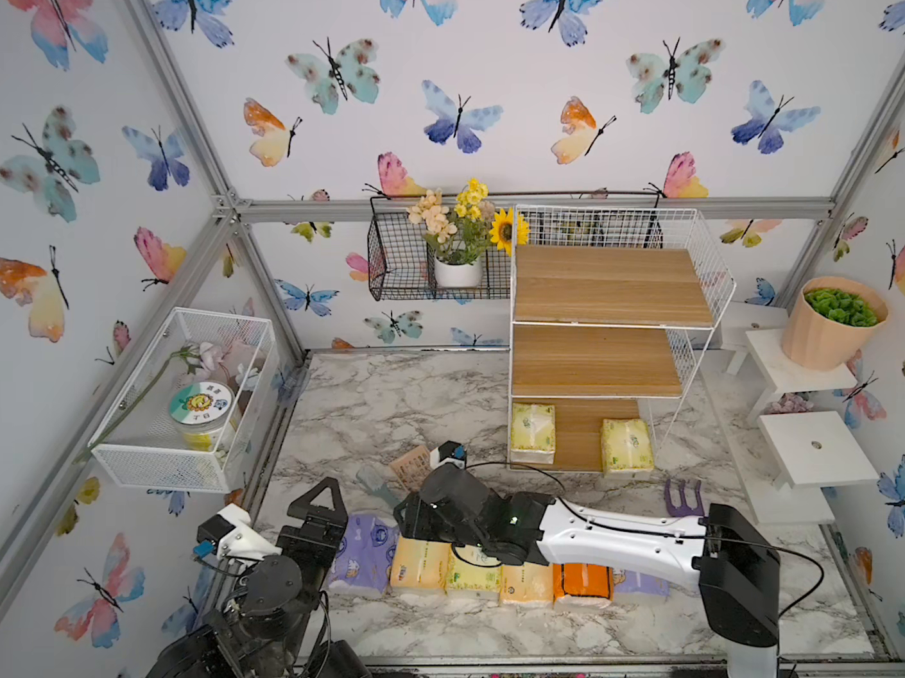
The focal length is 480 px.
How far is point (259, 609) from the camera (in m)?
0.422
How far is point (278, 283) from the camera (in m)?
1.109
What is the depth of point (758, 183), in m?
0.929
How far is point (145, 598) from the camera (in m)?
0.750
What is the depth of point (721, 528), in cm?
47.8
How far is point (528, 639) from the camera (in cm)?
81.1
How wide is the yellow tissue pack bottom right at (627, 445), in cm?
10.6
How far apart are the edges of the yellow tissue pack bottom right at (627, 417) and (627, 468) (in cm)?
11.0
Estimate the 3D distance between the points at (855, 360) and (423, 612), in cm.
92.7
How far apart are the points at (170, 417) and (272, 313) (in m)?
0.540
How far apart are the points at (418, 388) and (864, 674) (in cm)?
99.3
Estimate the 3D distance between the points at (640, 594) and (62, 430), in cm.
85.0
